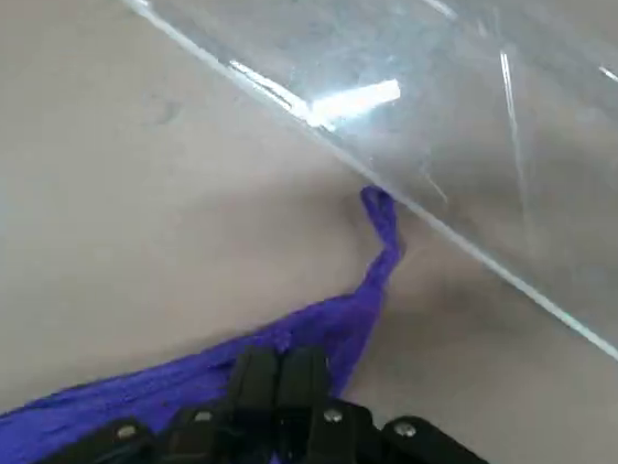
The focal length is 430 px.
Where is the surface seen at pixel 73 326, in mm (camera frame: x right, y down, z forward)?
(-122, 49, 219)

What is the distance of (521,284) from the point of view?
7.33 inches

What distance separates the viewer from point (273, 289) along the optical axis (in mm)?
201

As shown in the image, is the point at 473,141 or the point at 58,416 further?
the point at 58,416

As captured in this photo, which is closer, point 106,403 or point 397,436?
point 397,436

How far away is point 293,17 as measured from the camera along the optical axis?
0.178 metres

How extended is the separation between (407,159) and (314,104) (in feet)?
0.152

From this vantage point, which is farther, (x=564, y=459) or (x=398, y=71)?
(x=564, y=459)

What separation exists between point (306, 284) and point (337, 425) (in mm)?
103

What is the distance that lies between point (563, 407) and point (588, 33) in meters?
0.161

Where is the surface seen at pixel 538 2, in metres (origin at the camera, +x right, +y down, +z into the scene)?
(0.090, -0.090, 0.165)

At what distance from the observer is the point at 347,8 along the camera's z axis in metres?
0.175

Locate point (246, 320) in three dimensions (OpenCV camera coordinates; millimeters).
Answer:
(-30, 43, 206)

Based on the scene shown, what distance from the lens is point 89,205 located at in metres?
0.206

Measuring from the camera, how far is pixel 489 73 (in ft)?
0.566

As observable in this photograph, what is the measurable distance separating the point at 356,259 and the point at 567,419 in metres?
0.123

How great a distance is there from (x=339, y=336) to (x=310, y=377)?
2.99 inches

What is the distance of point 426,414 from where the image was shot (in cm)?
20.3

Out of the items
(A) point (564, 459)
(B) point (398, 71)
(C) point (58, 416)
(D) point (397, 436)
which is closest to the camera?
(D) point (397, 436)

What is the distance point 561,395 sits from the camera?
0.193 meters

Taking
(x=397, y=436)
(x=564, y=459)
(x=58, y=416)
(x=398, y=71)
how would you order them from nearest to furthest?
(x=397, y=436), (x=398, y=71), (x=564, y=459), (x=58, y=416)

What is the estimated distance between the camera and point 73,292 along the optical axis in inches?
8.48

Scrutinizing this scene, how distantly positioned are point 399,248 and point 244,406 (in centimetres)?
10.7
